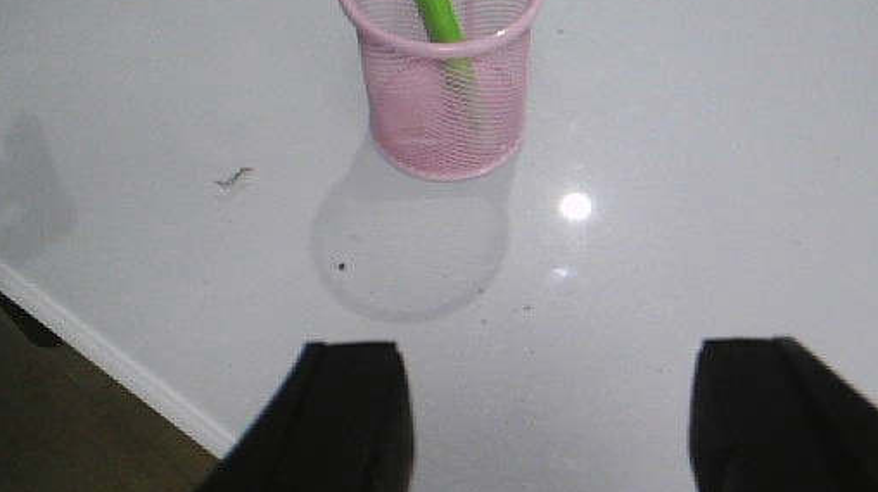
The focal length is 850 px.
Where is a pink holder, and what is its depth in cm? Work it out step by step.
Pixel: (445, 99)
Endpoints: (360, 45), (528, 45)
Size in pixels = 528 - 360 = 168 px
Physical size ≈ 7.1 cm
Distance from the camera = focal length * physical size / size in pixels = 850 * 7.1 / 168 = 35.9 cm
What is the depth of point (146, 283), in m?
0.38
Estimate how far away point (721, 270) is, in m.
0.40
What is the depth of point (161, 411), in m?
0.35
